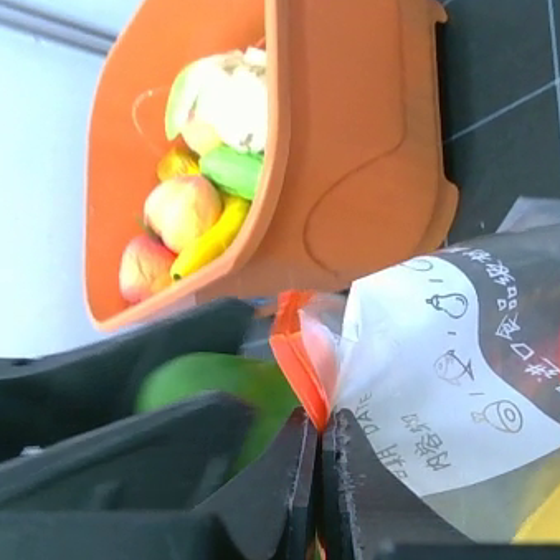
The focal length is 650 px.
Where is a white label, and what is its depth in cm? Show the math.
Location: (446, 425)
Edges: (358, 281), (498, 473)
Size in the image = √((498 − 358)² + (473 − 281)²) = 238 px
Physical size ≈ 5.9 cm
Distance = focal length × physical size / size in the image = 650 × 5.9 / 238 = 16.1 cm
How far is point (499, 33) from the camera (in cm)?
43.9
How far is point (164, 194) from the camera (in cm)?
60.5
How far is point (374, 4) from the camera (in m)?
0.415
